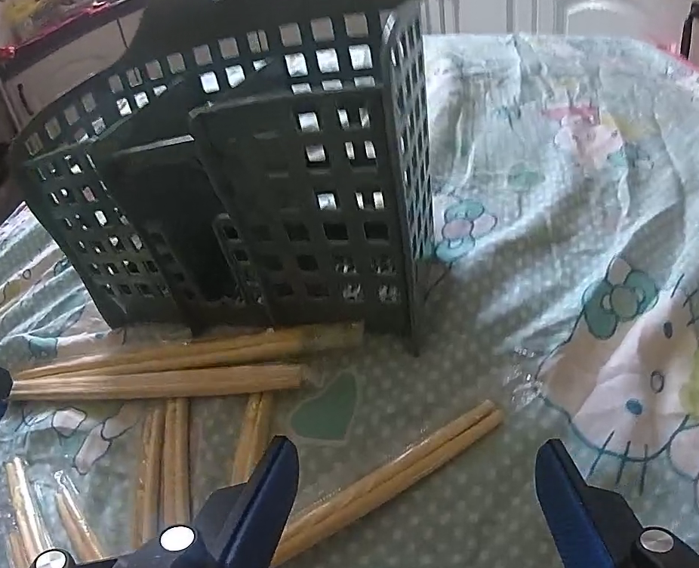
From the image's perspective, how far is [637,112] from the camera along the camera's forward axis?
0.303 metres

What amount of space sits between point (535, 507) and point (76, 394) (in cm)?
20.9

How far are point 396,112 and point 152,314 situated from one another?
16.0 centimetres

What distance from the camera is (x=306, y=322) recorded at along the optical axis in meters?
0.193

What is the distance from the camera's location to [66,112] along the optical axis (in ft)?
0.620

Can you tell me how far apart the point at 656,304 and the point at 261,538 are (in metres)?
0.178

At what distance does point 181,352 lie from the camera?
0.196 m

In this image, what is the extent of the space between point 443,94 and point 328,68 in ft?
0.648

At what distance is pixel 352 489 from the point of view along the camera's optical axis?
0.452 feet

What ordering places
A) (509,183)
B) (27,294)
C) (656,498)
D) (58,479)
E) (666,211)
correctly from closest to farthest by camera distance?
(656,498) → (58,479) → (666,211) → (509,183) → (27,294)

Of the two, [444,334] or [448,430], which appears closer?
[448,430]

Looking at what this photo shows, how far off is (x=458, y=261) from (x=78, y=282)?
241 millimetres

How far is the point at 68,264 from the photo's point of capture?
11.54 inches

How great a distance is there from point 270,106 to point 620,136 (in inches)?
10.58

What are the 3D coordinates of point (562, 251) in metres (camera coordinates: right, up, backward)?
(0.100, 0.017, -0.204)

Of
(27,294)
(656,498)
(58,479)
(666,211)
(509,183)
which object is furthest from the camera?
(27,294)

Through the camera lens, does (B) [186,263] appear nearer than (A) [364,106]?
No

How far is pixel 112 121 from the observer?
217 millimetres

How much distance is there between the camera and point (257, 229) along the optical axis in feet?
0.533

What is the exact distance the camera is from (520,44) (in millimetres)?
452

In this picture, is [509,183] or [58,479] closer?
[58,479]

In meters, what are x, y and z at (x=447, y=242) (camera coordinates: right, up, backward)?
(0.048, 0.021, -0.225)

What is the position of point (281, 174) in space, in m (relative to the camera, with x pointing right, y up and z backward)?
(-0.022, 0.034, -0.142)
